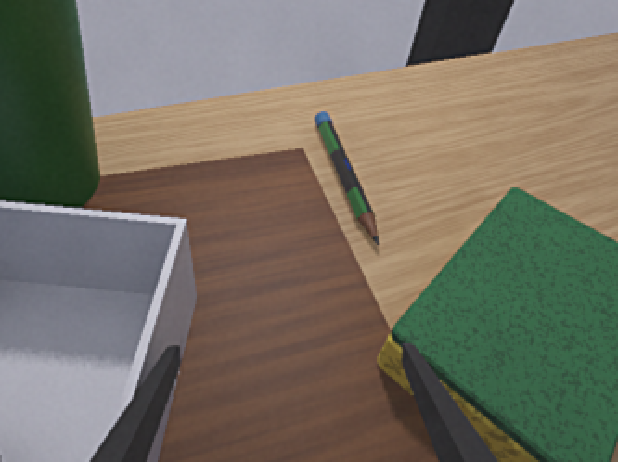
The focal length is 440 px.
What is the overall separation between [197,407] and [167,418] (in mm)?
10

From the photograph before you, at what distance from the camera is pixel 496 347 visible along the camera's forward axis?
0.158m

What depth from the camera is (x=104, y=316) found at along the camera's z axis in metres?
0.175

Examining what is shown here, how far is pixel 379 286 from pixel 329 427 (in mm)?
65

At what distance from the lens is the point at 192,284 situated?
174 mm

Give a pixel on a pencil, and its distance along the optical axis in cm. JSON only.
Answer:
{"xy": [347, 175], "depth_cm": 23.5}

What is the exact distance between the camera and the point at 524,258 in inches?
7.25

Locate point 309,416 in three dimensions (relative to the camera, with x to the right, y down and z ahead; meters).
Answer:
(0.000, 0.065, 0.165)

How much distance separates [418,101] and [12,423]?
284 millimetres

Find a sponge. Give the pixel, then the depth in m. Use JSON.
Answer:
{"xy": [539, 342], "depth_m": 0.161}

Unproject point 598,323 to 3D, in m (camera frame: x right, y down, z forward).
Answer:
(0.104, 0.032, 0.169)

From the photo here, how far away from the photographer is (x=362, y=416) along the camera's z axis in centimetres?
16.7

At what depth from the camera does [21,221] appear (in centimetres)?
14.9

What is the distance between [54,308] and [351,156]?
17.1cm

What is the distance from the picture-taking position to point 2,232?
154 mm

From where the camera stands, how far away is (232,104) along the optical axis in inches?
11.04
